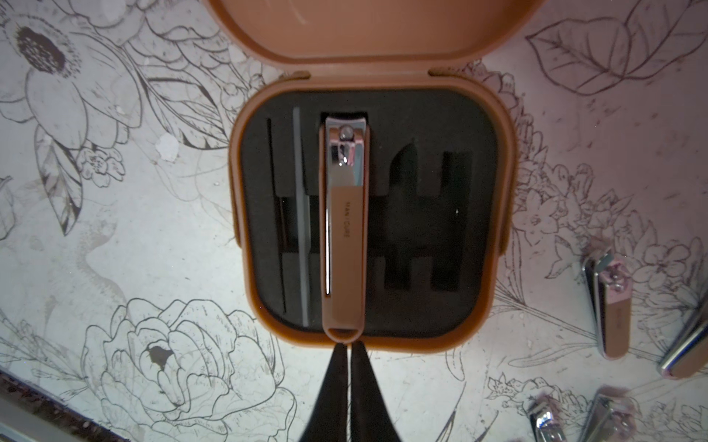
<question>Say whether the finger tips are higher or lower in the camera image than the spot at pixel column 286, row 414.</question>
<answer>Higher</answer>
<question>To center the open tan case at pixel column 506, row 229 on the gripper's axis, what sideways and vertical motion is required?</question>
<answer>Right: 6.3 cm; up: 3.9 cm</answer>
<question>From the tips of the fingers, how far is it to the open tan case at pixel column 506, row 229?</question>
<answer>Around 7.8 cm</answer>
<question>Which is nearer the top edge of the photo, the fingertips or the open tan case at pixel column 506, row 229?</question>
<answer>The open tan case at pixel column 506, row 229</answer>
